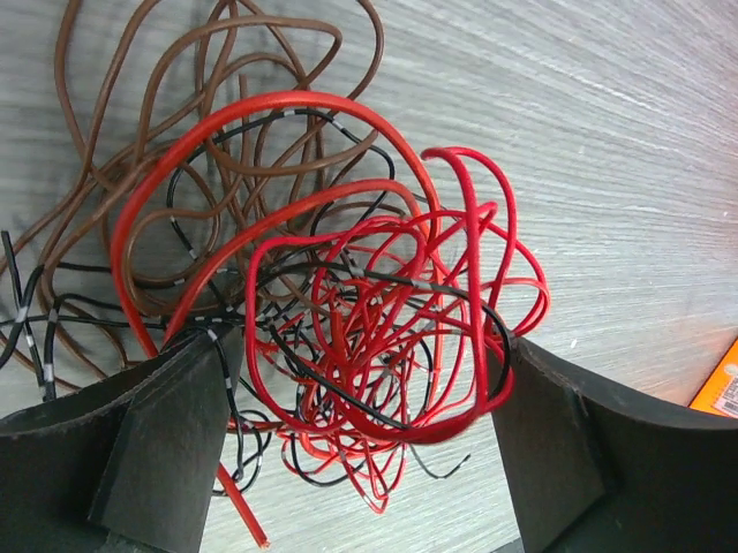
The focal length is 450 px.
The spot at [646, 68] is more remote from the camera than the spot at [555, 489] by 13cm.
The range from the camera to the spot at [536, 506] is 10cm.
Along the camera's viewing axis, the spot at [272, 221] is 12cm out.
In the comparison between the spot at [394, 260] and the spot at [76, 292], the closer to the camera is the spot at [76, 292].
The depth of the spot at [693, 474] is 5cm.
